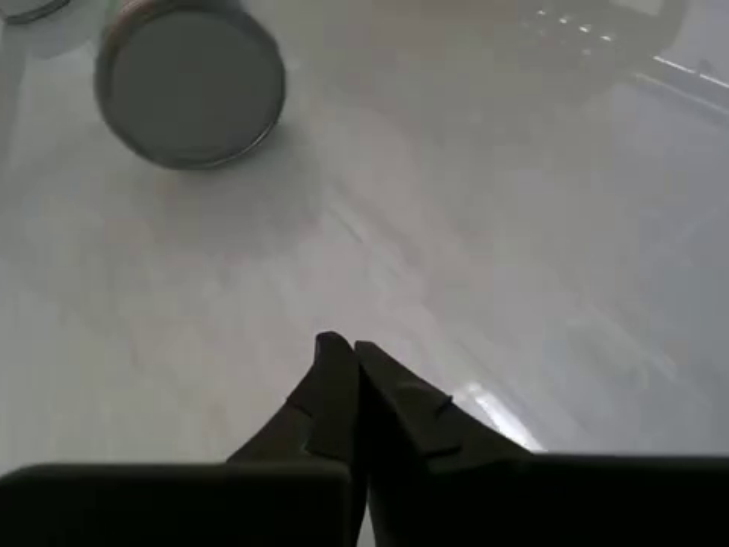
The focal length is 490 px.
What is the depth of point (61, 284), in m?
0.238
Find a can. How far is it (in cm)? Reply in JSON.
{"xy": [189, 85], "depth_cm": 21.7}
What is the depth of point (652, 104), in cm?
20.8
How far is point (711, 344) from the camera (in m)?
0.148
